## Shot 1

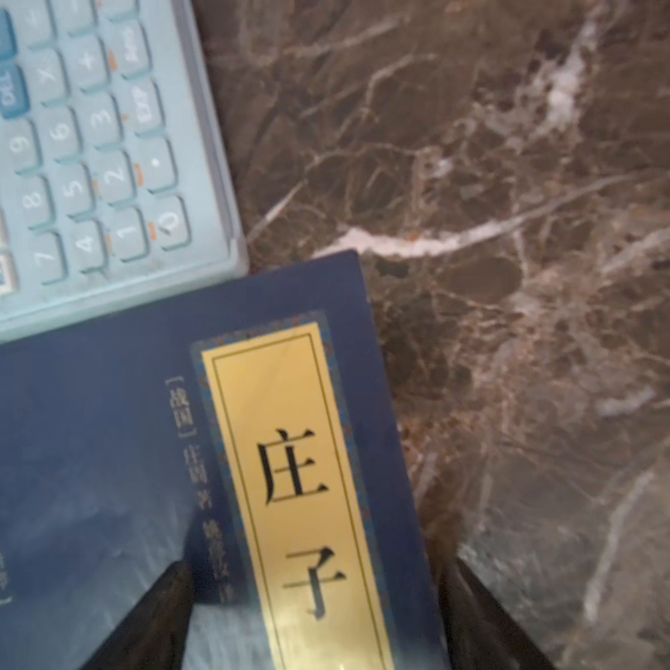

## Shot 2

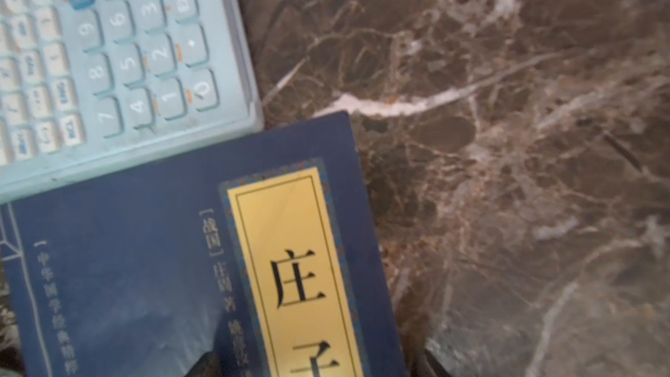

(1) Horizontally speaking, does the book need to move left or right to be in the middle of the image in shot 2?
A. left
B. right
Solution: B
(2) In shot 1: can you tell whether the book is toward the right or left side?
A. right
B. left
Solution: B
